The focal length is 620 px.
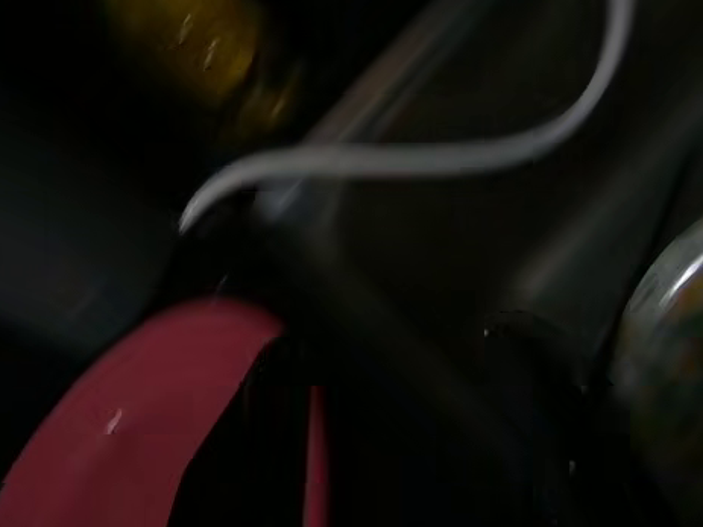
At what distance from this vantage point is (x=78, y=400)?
0.306 metres

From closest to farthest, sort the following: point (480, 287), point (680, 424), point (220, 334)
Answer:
point (220, 334)
point (680, 424)
point (480, 287)

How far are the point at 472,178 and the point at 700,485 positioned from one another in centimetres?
20.8

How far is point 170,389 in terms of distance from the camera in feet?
0.911

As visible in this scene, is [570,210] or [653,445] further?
[570,210]

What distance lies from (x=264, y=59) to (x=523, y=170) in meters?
0.179

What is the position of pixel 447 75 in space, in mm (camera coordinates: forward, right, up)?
(370, 57, 114)

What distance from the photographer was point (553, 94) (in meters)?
0.402

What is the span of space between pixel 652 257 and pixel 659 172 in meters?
0.064

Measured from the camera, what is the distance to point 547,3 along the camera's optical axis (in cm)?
38.0

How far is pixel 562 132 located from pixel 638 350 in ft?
0.444

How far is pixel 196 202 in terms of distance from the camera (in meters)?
0.359

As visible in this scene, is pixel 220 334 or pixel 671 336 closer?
pixel 220 334

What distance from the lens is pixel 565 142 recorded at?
0.412 m

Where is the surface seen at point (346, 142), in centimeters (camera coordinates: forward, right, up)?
(36.3, -0.3, 7.2)

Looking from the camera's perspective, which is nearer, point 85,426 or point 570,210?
point 85,426

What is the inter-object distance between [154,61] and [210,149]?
6.1cm

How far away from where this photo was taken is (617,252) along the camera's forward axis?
425mm

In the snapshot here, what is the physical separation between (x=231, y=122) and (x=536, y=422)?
0.337 m

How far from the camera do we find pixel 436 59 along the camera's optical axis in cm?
36.6

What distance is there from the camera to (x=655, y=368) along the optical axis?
35.1 cm

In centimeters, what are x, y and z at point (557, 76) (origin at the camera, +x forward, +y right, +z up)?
(40.0, 13.4, 12.2)

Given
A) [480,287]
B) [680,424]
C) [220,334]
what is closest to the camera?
[220,334]
